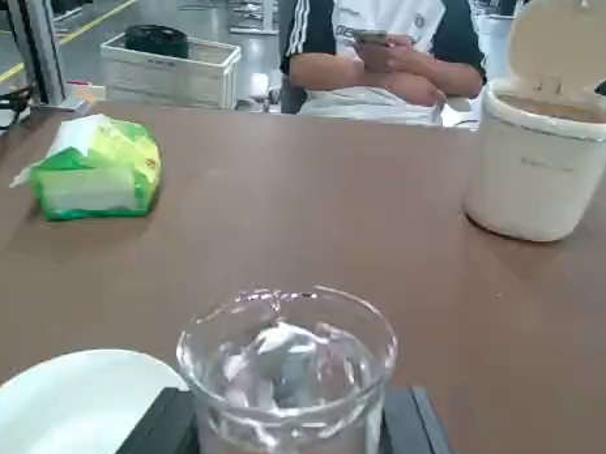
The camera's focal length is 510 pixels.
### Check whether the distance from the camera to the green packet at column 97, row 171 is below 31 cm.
nope

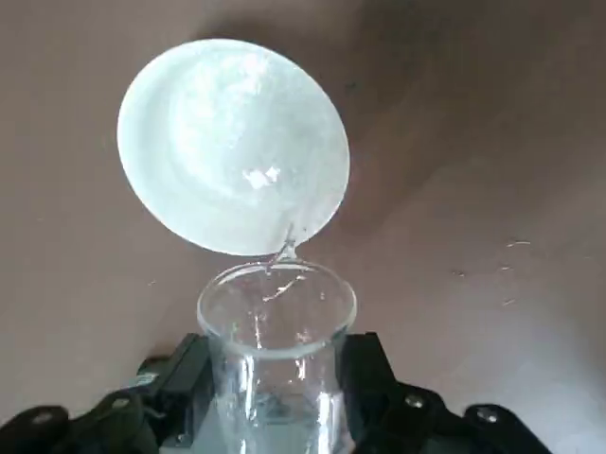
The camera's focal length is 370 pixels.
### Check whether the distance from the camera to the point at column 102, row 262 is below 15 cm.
nope

